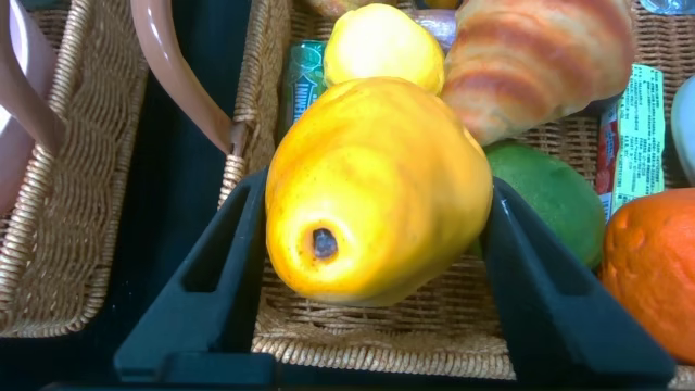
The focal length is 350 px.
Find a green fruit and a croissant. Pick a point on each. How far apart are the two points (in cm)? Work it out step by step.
Green fruit: pixel (548, 201), depth ≈ 15.6 cm
Croissant: pixel (539, 54), depth ≈ 14.9 cm
Difference across the image ≈ 6.3 cm
Depth difference = 15.6 - 14.9 = 0.7 cm
Total distance = √(difference across the image² + depth difference²) = √(6.3² + 0.7²) = 6.3 cm
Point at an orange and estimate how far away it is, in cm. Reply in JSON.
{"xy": [652, 270], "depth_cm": 14.5}
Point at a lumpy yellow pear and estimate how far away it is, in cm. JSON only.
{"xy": [374, 190], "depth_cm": 8.1}
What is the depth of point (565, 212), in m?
0.155
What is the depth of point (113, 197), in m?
0.213
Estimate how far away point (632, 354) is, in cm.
7.0
